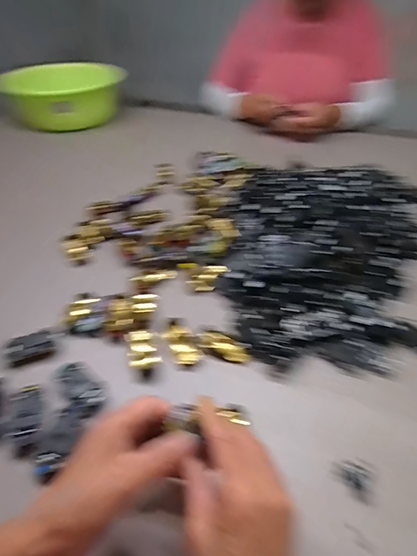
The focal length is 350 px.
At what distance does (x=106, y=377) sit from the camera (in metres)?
0.406

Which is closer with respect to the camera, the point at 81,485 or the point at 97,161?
the point at 81,485

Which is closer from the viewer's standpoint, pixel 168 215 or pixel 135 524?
pixel 135 524

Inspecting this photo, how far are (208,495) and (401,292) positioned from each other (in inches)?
16.52

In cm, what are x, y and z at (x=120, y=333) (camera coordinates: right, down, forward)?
(-11.5, 7.3, 45.9)

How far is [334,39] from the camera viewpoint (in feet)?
3.329

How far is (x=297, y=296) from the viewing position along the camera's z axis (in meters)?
0.477

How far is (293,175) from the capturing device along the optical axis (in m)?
0.673

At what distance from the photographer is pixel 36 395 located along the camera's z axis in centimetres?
38.6

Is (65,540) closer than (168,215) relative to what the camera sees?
Yes

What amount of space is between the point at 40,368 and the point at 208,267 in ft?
0.881

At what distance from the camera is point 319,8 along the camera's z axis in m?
0.977

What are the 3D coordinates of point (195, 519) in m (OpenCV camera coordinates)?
(-0.009, 0.169, 0.244)

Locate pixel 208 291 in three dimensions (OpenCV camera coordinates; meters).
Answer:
(0.000, 0.020, 0.521)

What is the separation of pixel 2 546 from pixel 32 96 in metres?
0.871

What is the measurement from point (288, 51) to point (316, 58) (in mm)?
88

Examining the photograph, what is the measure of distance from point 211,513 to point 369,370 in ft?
0.886

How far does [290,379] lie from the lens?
41.8 centimetres

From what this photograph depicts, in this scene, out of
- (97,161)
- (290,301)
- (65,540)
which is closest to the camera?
(65,540)

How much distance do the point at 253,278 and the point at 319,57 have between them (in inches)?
34.89

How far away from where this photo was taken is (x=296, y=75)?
1062 millimetres

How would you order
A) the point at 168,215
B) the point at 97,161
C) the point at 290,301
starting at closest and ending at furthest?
the point at 290,301 < the point at 168,215 < the point at 97,161

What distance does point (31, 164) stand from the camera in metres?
0.929
